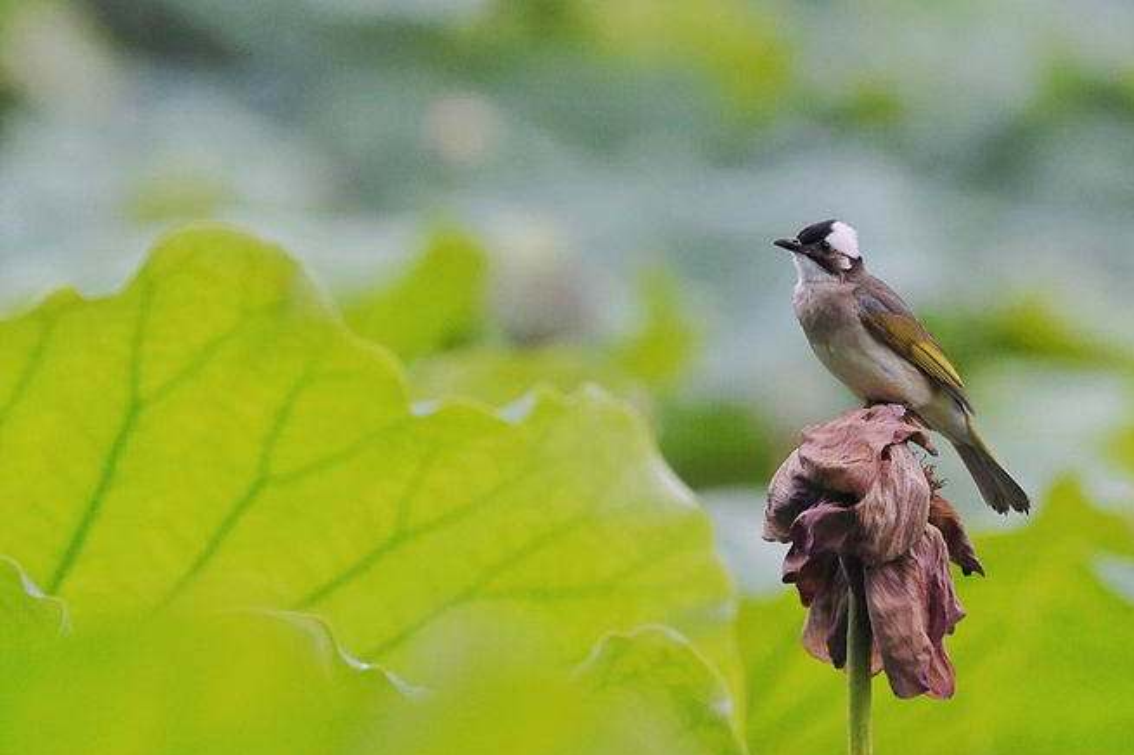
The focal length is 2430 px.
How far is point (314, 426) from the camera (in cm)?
145.7
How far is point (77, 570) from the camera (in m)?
1.401
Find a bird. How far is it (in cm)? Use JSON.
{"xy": [889, 350], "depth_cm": 132.4}
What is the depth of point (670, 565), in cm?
150.4
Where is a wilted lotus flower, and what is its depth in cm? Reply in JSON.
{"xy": [871, 544], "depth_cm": 106.0}
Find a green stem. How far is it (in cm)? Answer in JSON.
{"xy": [861, 712], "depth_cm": 106.3}
